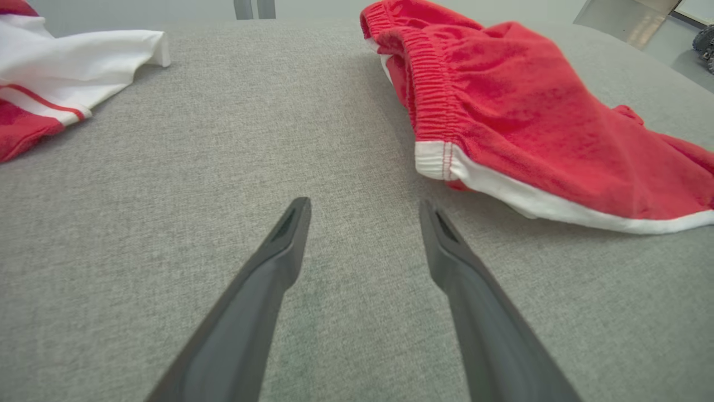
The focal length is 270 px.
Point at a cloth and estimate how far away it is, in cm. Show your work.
Location: (524, 141)
Edges: (504, 201), (562, 54)
Size in the image = √((562 − 504)² + (201 − 54)²) = 158 px
True size ≈ 7.1 cm
Depth = focal length × true size / size in the image = 270 × 7.1 / 158 = 12.1 cm
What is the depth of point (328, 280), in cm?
12.8
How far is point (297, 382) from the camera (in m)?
0.11
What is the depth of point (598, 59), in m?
0.35
